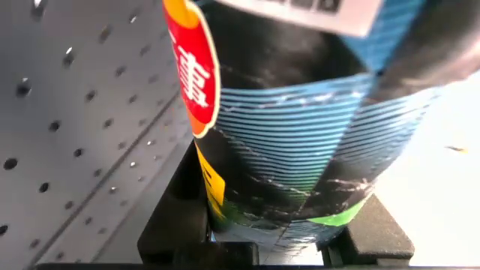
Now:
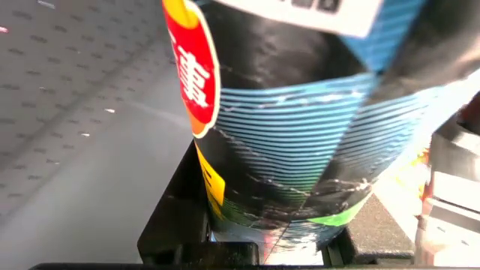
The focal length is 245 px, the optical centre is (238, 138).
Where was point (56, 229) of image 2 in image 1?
out of view
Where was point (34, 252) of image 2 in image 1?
out of view
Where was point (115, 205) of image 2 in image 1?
out of view
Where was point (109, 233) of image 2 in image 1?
out of view
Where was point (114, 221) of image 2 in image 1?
out of view
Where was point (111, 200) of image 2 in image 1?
out of view
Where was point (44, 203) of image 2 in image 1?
out of view
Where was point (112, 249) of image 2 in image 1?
out of view
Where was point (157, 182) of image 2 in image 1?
out of view
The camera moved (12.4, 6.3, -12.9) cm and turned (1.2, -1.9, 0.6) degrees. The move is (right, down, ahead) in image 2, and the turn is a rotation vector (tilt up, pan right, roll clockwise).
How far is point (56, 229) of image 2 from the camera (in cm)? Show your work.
In image 1: out of view, so can't triangulate
Depth by eye ≈ 23.8 cm
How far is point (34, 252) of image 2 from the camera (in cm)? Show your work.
In image 1: out of view, so can't triangulate
Depth by eye ≈ 22.4 cm
